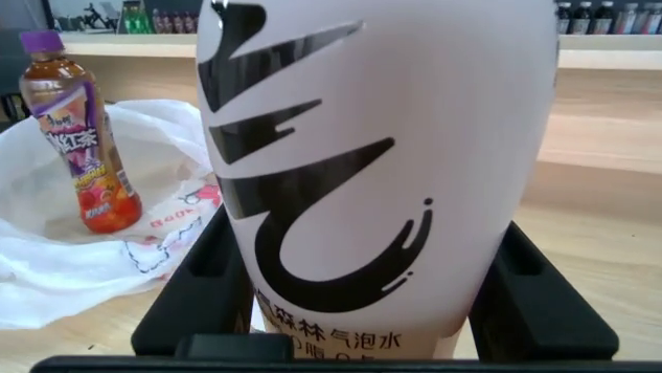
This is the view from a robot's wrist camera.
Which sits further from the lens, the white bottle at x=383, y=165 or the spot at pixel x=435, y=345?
The spot at pixel x=435, y=345
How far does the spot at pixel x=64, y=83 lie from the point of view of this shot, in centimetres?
~32.9 centimetres
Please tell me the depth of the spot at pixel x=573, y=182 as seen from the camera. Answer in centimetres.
~47.0 centimetres
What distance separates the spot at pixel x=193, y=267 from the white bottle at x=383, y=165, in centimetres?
~5.4 centimetres
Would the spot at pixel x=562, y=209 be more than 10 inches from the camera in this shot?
Yes
